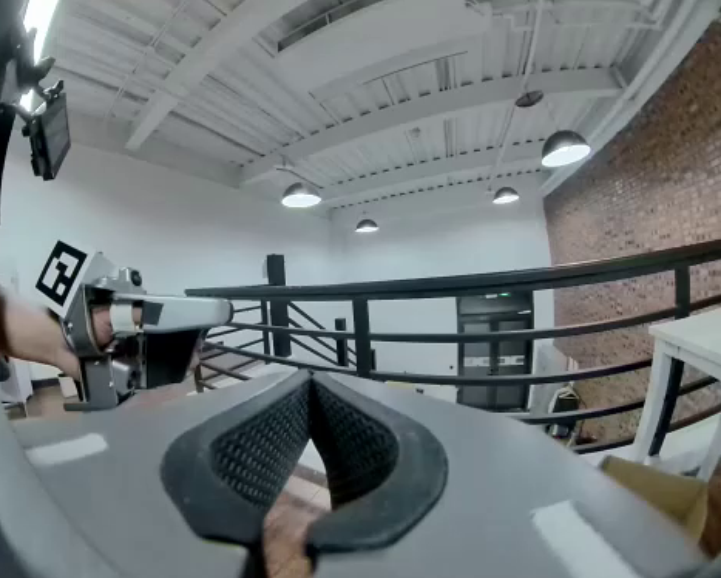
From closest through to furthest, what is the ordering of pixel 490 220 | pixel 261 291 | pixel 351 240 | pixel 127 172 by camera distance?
pixel 261 291 < pixel 127 172 < pixel 490 220 < pixel 351 240

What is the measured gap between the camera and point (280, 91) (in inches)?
67.97

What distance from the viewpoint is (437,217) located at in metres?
5.107

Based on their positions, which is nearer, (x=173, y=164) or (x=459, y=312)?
(x=173, y=164)

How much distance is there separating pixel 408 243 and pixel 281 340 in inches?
151.19

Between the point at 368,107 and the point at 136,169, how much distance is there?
279.0cm

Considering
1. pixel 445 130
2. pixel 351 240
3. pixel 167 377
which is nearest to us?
pixel 167 377

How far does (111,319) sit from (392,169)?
451.8cm

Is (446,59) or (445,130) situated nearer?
(446,59)

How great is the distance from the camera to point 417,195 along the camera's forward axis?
516.2 centimetres

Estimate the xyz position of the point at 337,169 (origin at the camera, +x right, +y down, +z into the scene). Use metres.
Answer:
(-0.353, -2.084, 3.715)

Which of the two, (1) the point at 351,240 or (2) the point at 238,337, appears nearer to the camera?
(2) the point at 238,337

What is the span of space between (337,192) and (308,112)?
2.345 metres

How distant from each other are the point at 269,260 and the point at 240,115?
170.9 cm

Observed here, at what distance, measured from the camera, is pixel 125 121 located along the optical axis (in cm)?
133.2

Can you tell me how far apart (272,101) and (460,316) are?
5.457m

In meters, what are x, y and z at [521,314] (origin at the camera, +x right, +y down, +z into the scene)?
(3.600, 0.634, 4.918)

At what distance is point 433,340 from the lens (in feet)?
2.935

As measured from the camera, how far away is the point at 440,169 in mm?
3728

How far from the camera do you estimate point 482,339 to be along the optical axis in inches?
32.94

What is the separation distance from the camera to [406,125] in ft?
7.413

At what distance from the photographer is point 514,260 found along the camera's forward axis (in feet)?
15.497

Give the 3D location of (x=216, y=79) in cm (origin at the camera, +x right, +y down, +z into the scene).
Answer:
(-122.5, -188.6, 132.8)
